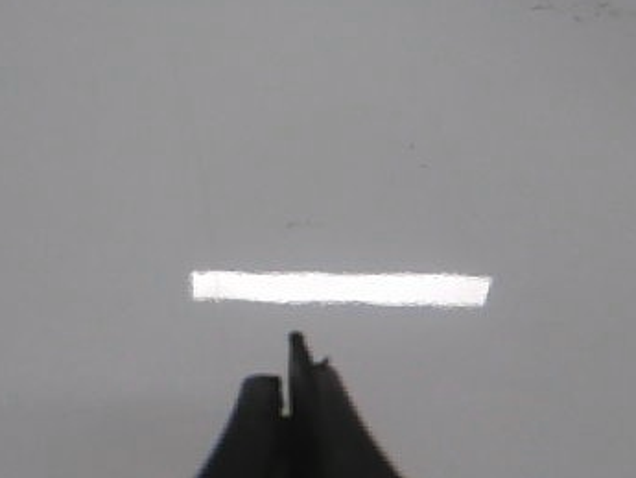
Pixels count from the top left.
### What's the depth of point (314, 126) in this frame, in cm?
34.7 centimetres

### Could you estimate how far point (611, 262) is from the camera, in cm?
34.3 centimetres

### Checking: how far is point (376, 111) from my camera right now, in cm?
34.8 centimetres

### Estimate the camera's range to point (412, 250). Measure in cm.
34.2 centimetres

